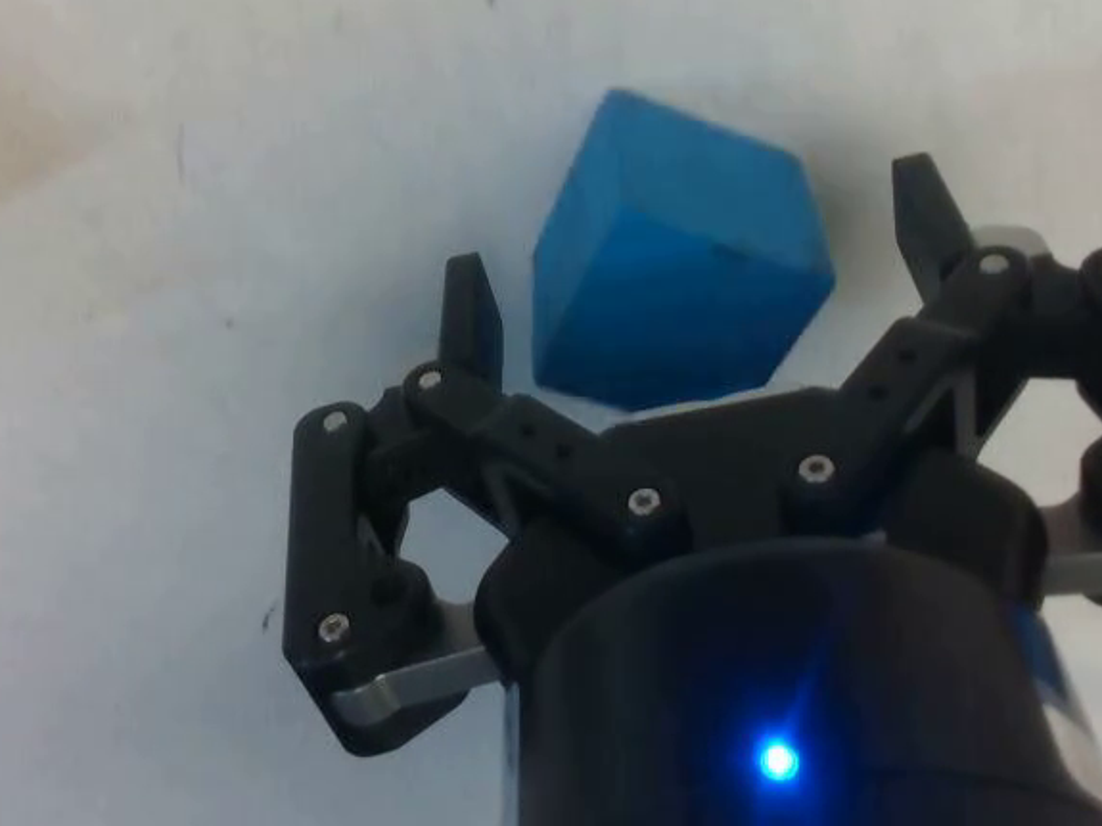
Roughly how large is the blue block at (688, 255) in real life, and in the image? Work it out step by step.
Physical span ≈ 6.7 cm
Endpoints: (631, 409), (734, 133)
Span in pixels = sqrt((734 - 631)^2 + (409 - 133)^2) = 295 px
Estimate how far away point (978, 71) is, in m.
0.26
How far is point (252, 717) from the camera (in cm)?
42.6
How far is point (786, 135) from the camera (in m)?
0.27
